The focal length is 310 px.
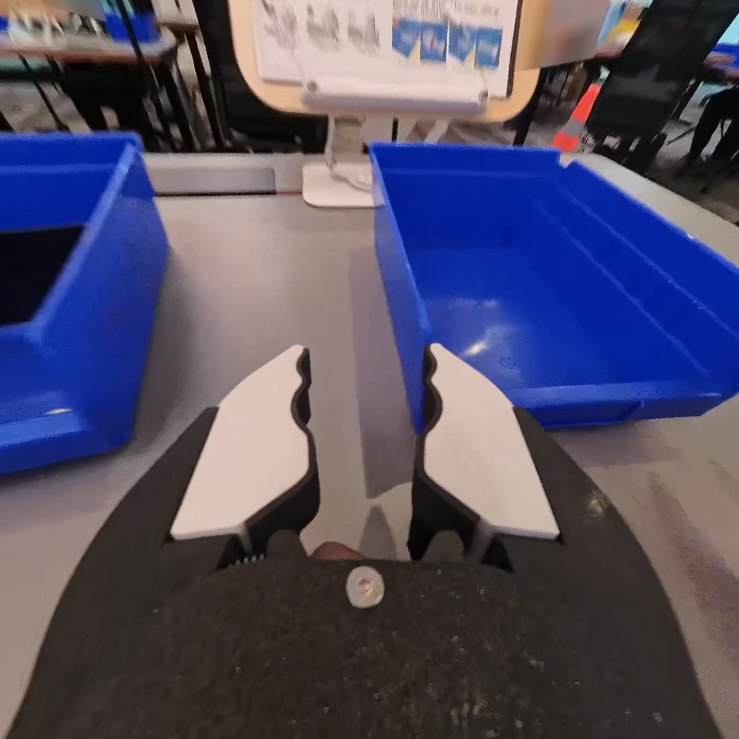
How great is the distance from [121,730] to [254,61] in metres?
0.474

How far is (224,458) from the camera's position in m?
0.075

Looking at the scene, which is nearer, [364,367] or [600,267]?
[364,367]

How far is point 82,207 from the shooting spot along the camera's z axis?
0.968ft

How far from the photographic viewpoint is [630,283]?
26.0 centimetres

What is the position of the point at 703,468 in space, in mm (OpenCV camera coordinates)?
(234, 70, 219)

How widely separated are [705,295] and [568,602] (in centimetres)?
26.6

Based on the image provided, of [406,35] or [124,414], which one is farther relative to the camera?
[406,35]

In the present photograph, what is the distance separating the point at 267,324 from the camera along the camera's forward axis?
28.7 cm

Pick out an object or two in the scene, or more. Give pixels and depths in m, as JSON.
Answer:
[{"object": "grey table", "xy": [264, 279], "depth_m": 0.329}, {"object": "white stand", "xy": [393, 93], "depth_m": 0.338}]

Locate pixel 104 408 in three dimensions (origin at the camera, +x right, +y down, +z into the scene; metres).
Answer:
(-0.149, 0.022, 0.175)

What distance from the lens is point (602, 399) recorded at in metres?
0.179

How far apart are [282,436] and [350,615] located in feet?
0.147

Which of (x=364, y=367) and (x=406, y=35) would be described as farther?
(x=406, y=35)

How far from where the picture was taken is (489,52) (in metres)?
0.353

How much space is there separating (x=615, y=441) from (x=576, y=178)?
0.853ft

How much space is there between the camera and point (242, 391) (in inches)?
3.83

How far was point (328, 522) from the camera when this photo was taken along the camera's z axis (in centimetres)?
18.3
